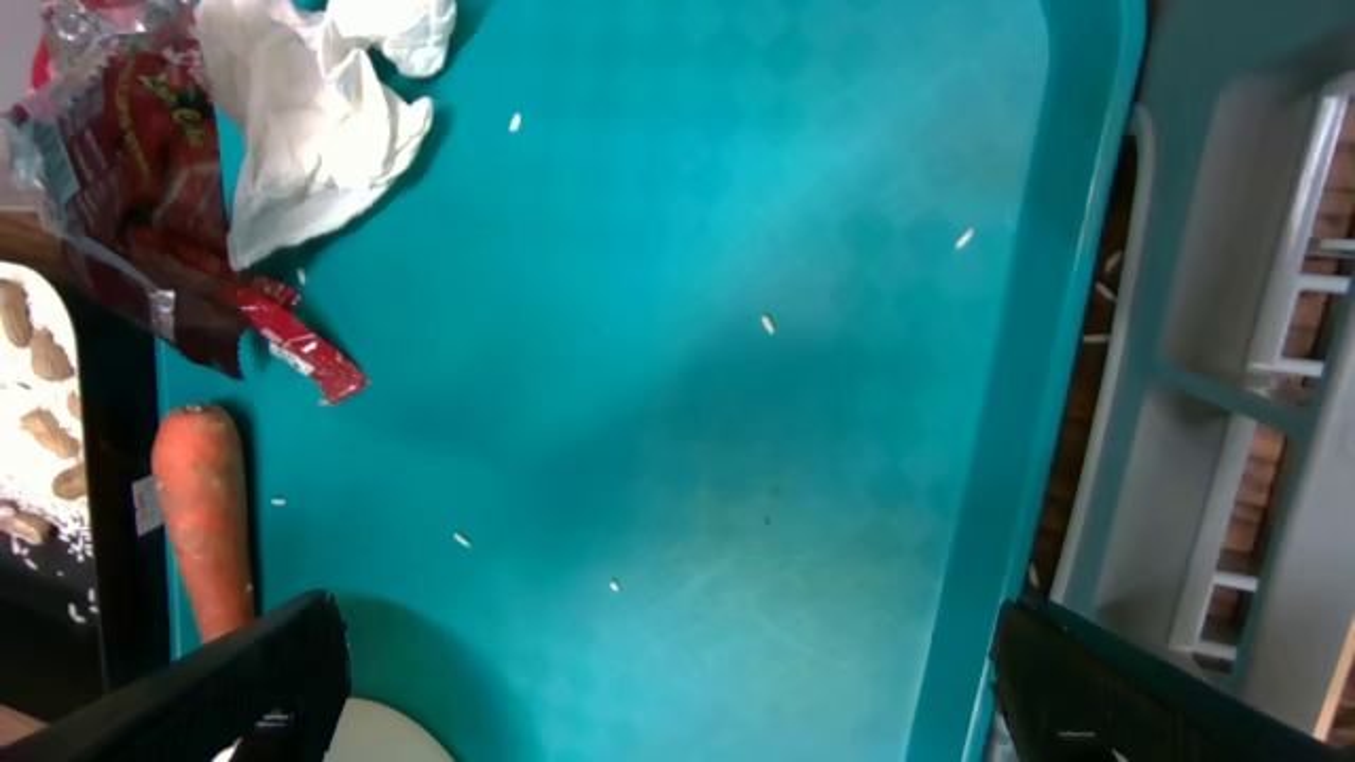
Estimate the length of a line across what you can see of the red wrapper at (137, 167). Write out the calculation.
True size ≈ 9.9 cm
Opposite edges: (83, 56), (237, 374)
Apparent size = √((237 − 83)² + (374 − 56)²) = 353 px
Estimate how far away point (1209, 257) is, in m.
0.116
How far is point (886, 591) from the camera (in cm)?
20.1
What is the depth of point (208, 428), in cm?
24.7
